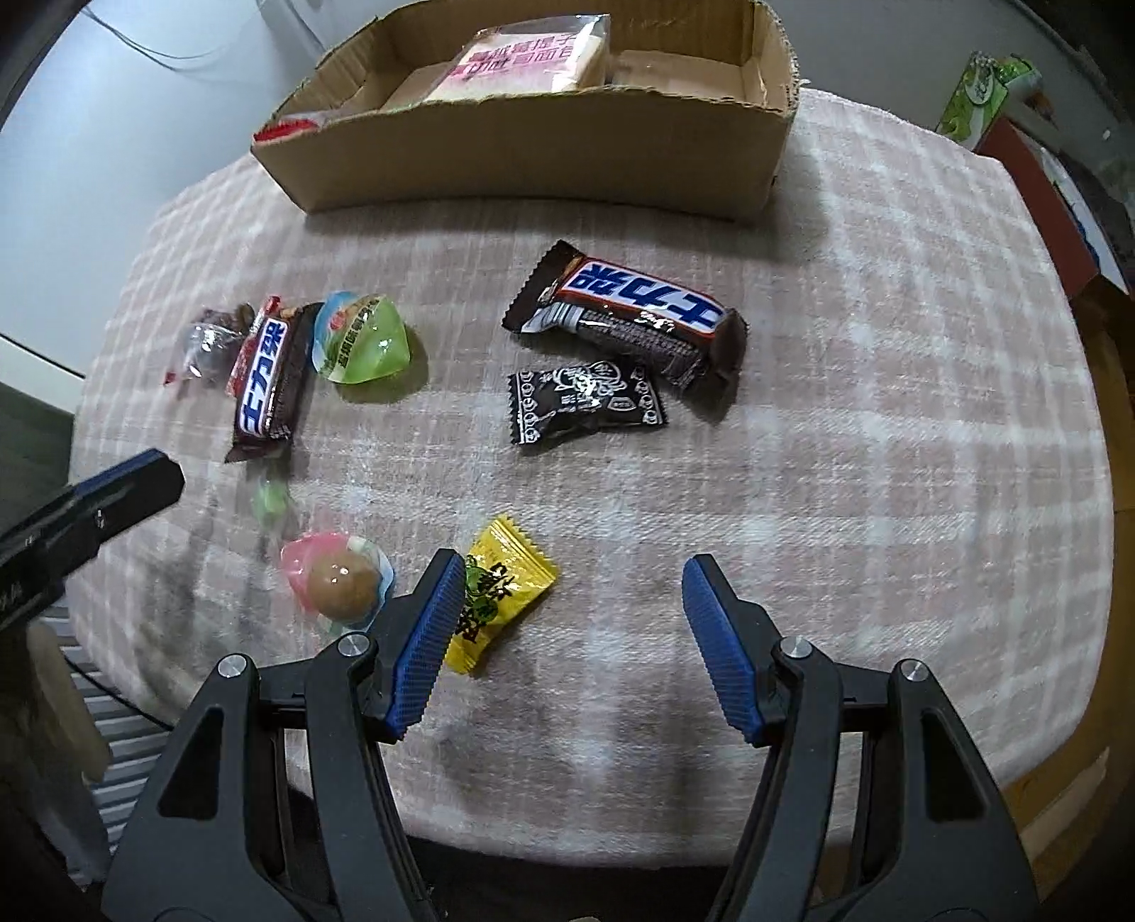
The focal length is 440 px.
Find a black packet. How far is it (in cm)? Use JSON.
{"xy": [584, 404], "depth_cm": 13.9}
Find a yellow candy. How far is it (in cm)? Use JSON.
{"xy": [496, 592], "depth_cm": 12.8}
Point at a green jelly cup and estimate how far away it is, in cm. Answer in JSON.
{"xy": [362, 340], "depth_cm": 14.8}
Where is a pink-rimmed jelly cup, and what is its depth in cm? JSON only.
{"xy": [337, 581], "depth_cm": 12.9}
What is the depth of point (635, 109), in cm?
11.2
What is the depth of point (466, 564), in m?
0.133
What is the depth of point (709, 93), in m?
0.178
